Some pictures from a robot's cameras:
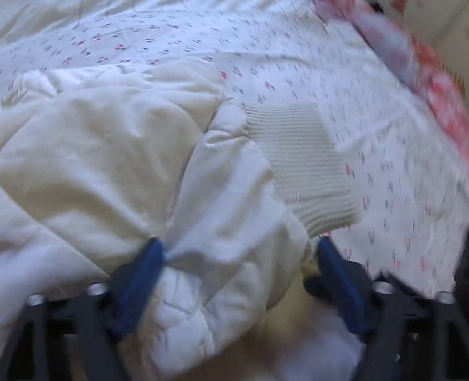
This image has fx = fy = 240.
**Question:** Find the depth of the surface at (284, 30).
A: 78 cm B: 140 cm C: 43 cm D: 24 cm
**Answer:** C

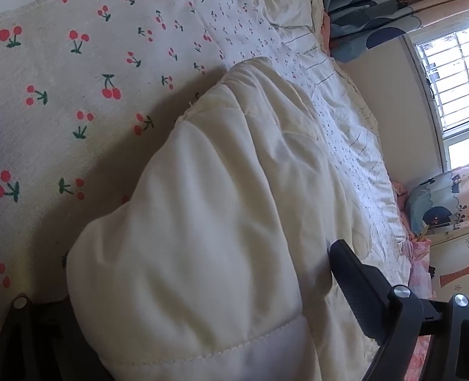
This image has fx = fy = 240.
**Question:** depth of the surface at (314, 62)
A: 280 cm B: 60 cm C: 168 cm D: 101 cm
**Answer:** B

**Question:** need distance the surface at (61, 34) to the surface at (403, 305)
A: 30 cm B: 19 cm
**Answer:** B

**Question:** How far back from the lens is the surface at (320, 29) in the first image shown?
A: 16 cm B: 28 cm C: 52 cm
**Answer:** C

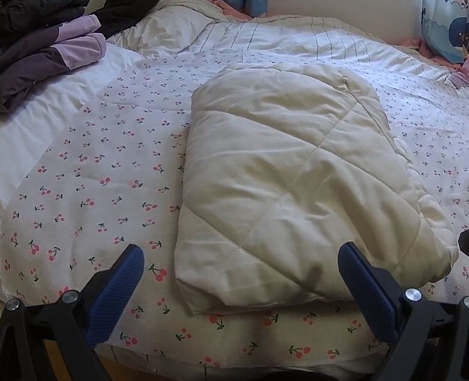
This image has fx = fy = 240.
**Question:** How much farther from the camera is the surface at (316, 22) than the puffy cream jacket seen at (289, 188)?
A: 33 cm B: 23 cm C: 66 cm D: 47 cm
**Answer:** C

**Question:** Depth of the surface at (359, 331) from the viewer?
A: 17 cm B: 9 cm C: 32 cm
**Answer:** A

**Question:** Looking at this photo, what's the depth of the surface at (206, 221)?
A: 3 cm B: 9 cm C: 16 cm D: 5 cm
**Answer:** C

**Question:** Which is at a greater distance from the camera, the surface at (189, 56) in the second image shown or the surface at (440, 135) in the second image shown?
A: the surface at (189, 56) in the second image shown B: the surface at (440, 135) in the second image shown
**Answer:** B

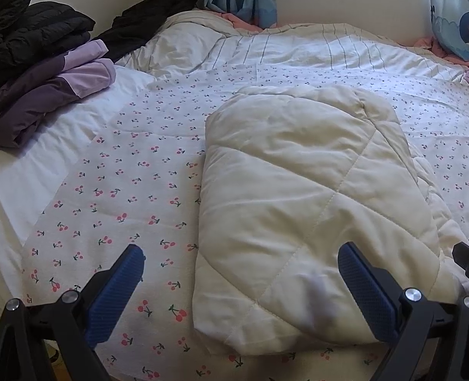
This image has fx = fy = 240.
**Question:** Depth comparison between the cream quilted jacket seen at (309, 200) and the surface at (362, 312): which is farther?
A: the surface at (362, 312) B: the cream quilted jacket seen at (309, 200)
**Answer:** B

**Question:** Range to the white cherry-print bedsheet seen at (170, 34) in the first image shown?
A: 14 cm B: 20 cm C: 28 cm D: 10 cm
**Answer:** C

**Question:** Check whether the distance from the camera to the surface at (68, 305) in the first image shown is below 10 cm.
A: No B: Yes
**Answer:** B

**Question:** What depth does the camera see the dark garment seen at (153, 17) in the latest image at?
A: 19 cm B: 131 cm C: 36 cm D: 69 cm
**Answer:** D

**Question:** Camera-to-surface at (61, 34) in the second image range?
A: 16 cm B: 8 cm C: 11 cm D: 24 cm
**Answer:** B

